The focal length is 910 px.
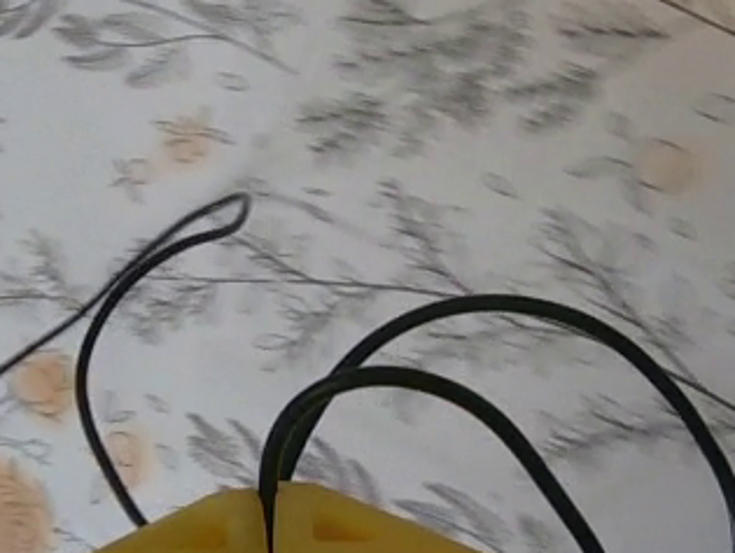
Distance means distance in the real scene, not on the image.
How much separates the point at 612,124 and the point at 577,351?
42mm

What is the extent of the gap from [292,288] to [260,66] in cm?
4.7

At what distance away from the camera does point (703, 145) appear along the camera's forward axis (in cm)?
16.4

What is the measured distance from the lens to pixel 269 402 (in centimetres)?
19.7

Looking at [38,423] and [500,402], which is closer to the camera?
[500,402]

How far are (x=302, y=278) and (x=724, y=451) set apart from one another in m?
0.084

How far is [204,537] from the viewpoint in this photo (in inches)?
3.25

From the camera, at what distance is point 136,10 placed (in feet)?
0.648

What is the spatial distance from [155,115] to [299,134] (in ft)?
0.117

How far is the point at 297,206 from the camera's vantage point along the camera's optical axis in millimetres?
190

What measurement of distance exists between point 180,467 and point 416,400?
5.8cm

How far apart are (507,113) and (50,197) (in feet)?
0.356

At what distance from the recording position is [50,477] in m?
0.218

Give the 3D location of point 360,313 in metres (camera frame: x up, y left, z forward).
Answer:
(-0.007, 0.002, 0.188)

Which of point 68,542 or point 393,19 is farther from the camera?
point 68,542

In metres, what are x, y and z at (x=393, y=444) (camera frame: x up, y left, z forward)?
(-0.033, -0.005, 0.189)

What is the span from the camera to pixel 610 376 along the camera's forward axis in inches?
6.84

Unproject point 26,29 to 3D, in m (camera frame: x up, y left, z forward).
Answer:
(0.059, 0.082, 0.208)

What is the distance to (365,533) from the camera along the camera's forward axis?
83 millimetres

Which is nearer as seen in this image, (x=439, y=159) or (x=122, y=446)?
(x=439, y=159)

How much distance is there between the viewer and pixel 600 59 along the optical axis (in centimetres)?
16.8
